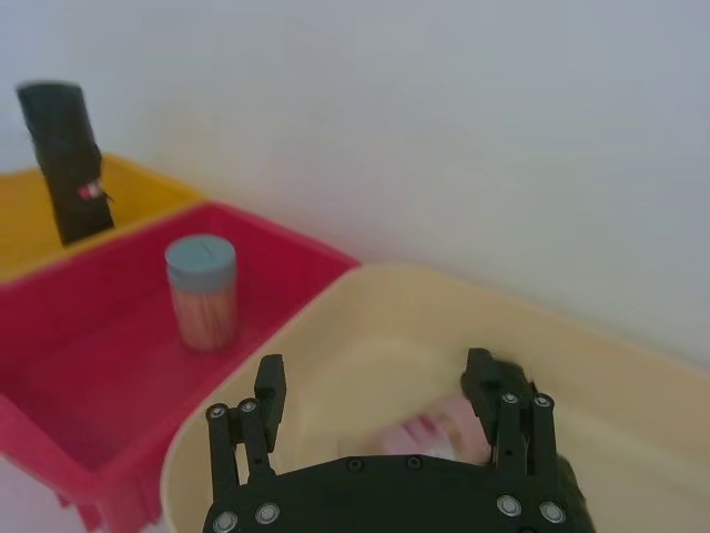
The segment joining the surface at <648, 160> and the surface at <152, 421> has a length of 38.0 cm.
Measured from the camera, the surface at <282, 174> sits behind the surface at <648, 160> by 16.0 cm.
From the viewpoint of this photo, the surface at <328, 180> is 42.6 cm away.
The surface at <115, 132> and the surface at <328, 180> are 32.8 cm apart.
